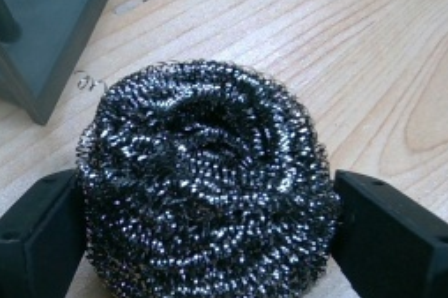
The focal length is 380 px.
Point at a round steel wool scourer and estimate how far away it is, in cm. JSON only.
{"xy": [214, 201], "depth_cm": 7.3}
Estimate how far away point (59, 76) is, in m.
0.128
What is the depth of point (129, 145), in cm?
7.8
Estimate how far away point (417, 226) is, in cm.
6.9
